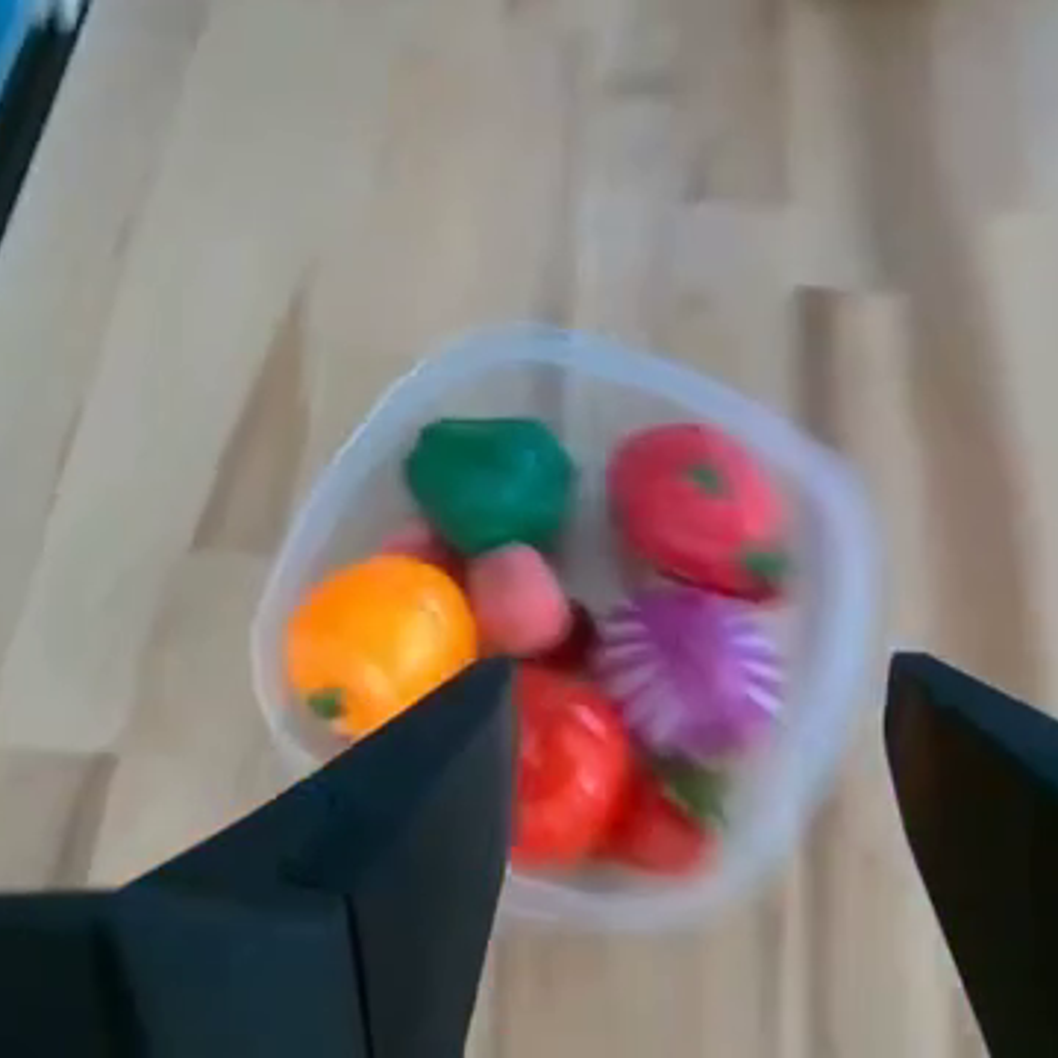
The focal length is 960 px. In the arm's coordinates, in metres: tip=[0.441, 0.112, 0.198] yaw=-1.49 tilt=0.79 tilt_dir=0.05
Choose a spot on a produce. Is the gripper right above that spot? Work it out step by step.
Produce: at (551, 630)
Where the gripper would land: (646, 855)
Gap right in the picture ≈ -0.028 m
Gap up in the picture ≈ 0.060 m
Picture right, in the arm's axes = (cos(yaw), sin(yaw)) = (cos(-1.49), sin(-1.49)) = (0.081, -0.997)
Picture up, in the arm's axes = (-sin(yaw), cos(yaw)) = (0.997, 0.081)
Move = gap right × picture right + gap up × picture up = -0.028 × (0.081, -0.997) + 0.060 × (0.997, 0.081) = (0.058, 0.033) m
Target = tip + move = (0.441, 0.112) + (0.058, 0.033) = (0.499, 0.145) m
Distance to move = √(0.058² + 0.033²) = 0.067 m
Lined up (within 0.02 m)? 0.067 ≥ 0.02, so no
